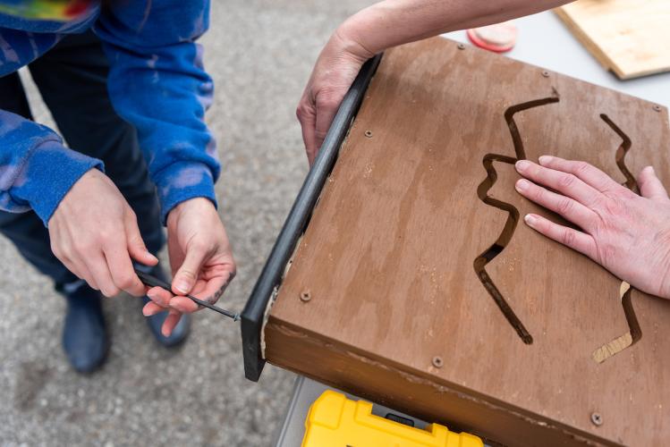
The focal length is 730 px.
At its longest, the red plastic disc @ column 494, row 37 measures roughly 8.2cm.
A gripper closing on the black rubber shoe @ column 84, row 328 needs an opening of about 8.8cm.
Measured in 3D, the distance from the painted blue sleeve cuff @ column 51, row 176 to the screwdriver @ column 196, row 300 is 23.5cm.
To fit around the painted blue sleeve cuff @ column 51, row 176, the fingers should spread 8.8cm.
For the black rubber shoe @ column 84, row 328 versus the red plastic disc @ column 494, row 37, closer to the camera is the red plastic disc.
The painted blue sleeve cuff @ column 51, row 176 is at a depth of 89.9cm.
